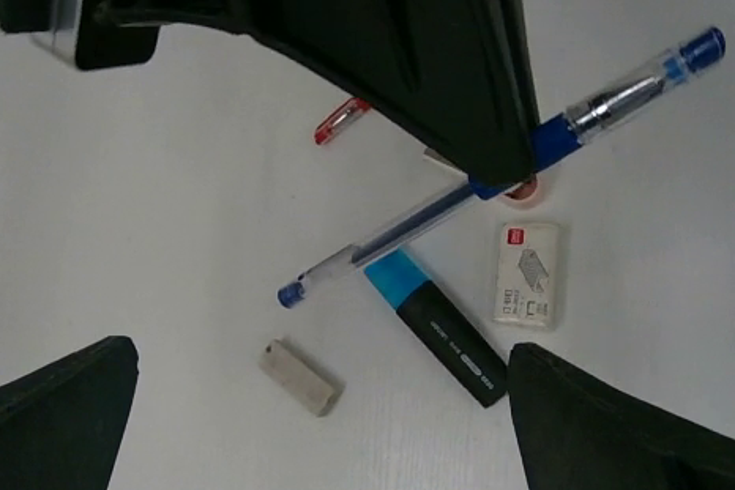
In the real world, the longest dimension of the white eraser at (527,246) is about 5.4 centimetres.
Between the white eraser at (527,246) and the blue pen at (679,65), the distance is 18.3 centimetres.
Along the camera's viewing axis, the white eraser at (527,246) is 31.9 centimetres out.
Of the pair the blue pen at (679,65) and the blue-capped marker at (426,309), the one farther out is the blue-capped marker.
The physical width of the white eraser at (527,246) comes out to 3.0 centimetres.
